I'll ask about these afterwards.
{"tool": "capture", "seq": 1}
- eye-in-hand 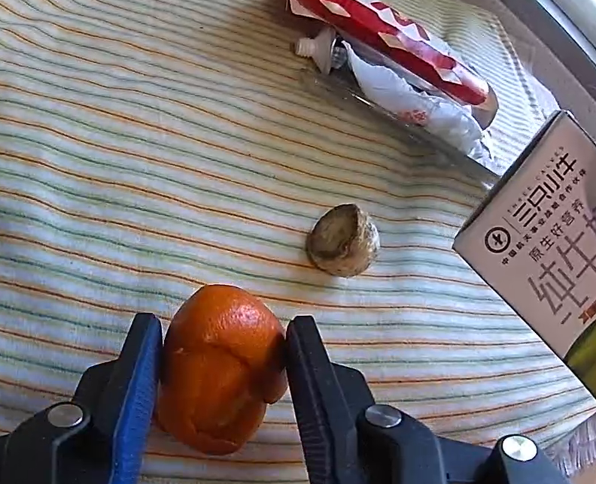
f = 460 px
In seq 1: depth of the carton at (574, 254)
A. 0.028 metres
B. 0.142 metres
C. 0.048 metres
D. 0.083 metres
B
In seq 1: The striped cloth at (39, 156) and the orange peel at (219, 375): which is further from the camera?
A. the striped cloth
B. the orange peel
A
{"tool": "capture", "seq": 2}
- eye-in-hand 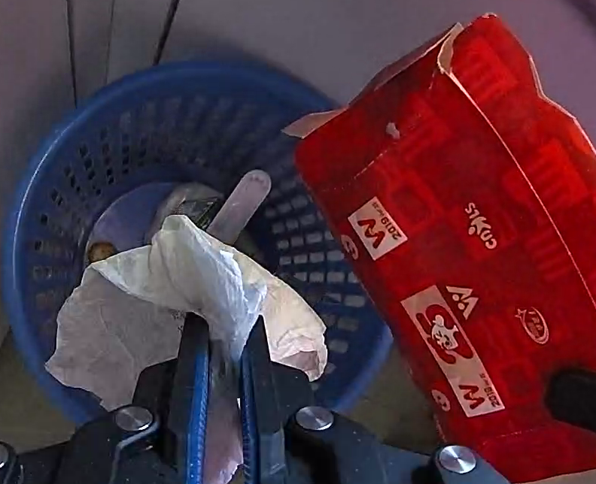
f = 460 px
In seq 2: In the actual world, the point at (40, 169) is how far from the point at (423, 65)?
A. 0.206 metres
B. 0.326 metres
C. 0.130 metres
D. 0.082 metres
A
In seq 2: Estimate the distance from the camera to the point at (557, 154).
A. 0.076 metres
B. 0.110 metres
B
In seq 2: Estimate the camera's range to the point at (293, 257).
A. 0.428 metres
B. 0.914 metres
A
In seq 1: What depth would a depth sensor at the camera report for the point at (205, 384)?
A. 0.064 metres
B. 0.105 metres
B
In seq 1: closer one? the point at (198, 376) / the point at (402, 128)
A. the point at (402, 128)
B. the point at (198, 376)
B
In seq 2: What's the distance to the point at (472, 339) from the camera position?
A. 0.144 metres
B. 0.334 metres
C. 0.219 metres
A
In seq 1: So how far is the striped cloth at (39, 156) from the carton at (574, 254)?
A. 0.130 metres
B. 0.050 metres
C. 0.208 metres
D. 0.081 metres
C
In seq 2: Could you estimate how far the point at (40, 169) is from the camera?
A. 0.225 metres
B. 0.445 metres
A
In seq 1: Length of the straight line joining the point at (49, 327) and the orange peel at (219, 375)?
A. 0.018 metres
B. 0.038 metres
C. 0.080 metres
C
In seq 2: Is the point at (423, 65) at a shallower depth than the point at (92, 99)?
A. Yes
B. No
A
